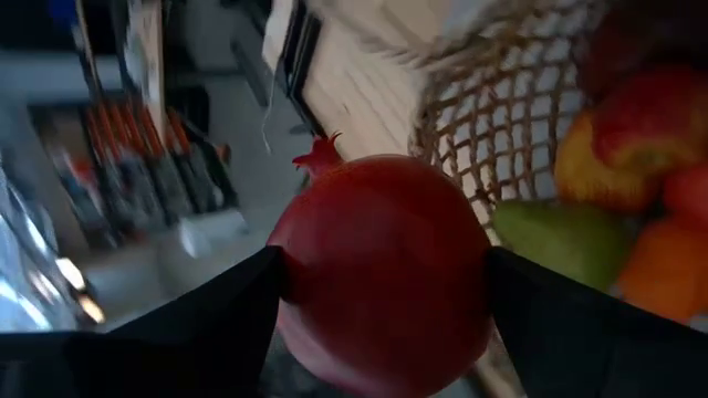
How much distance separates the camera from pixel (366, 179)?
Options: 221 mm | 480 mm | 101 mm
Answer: 101 mm
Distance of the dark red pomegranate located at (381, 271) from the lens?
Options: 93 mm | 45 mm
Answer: 93 mm
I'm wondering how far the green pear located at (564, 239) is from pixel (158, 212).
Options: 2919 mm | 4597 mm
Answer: 4597 mm
